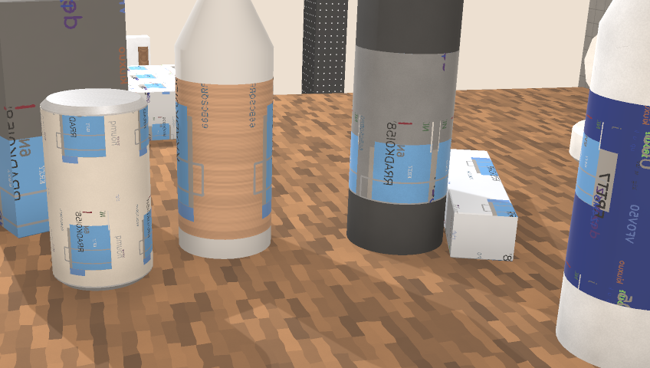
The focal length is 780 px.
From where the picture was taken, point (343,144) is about 88.3cm away.
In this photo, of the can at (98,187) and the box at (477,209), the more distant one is the box.
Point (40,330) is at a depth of 45.4cm.
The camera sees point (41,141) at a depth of 57.8cm.
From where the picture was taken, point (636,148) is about 39.7cm away.
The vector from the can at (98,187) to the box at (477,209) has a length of 27.1cm.
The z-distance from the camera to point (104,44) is 59.3cm.
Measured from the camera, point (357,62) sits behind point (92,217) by 7.8cm.
